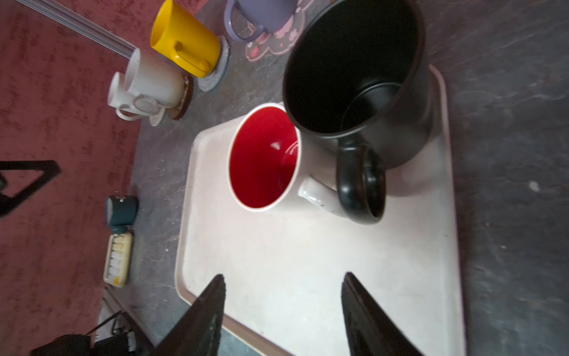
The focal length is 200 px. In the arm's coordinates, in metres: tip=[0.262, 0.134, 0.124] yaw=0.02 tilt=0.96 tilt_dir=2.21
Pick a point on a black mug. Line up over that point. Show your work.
Black mug: at (356, 90)
Where the gripper would land: (361, 263)
Error right in the picture ≈ 0.017 m, after correcting for the viewing angle (in raw pixels, the point is left of the landing spot)
Error up in the picture ≈ 0.144 m
Picture right, in the arm's axes = (cos(yaw), sin(yaw)) = (cos(0.02), sin(0.02)) = (1.000, 0.020)
Picture up, in the arm's axes = (-sin(yaw), cos(yaw)) = (-0.020, 1.000)
Move = error right × picture right + error up × picture up = 0.017 × (1.000, 0.020) + 0.144 × (-0.020, 1.000) = (0.014, 0.144) m
Target = tip + move = (0.262, 0.134) + (0.014, 0.144) = (0.276, 0.278) m
Length of the move = √(0.014² + 0.144²) = 0.145 m
Lined up before the move (within 0.02 m)? 0.145 ≥ 0.02, so no
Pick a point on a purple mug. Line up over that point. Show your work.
Purple mug: at (267, 14)
Where the gripper would land: (361, 263)
Error right in the picture ≈ -0.083 m
Error up in the picture ≈ 0.293 m
Picture right, in the arm's axes = (cos(yaw), sin(yaw)) = (cos(0.02), sin(0.02)) = (1.000, 0.020)
Picture up, in the arm's axes = (-sin(yaw), cos(yaw)) = (-0.020, 1.000)
Move = error right × picture right + error up × picture up = -0.083 × (1.000, 0.020) + 0.293 × (-0.020, 1.000) = (-0.089, 0.291) m
Target = tip + move = (0.262, 0.134) + (-0.089, 0.291) = (0.173, 0.425) m
Length of the move = √((-0.089)² + 0.291²) = 0.304 m
Lined up before the move (within 0.02 m)? 0.304 ≥ 0.02, so no
